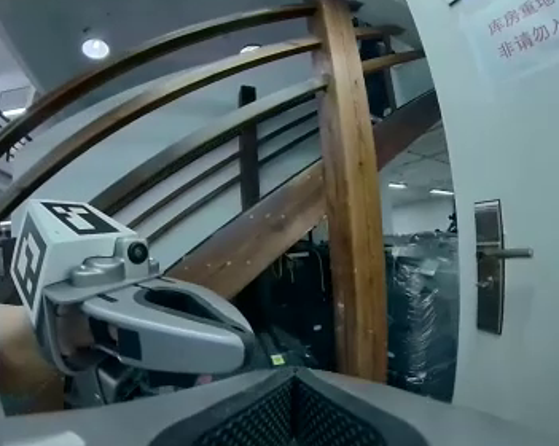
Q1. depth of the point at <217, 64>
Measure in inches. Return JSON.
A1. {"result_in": 29.9}

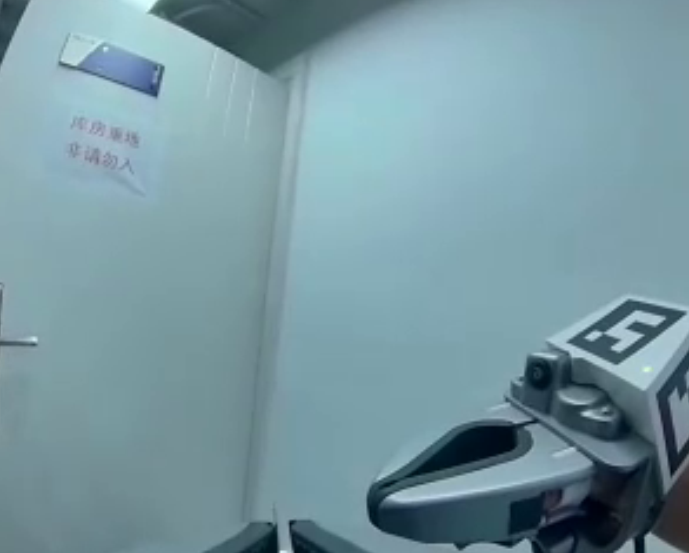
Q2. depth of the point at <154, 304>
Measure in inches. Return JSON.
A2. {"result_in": 35.2}

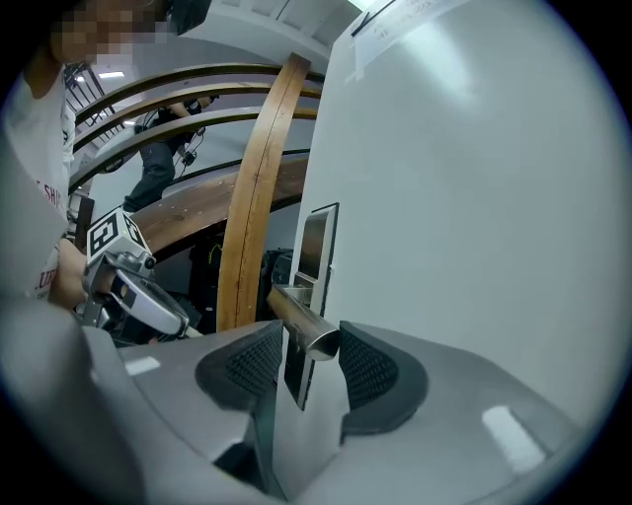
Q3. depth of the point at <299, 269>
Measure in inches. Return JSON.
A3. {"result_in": 9.2}

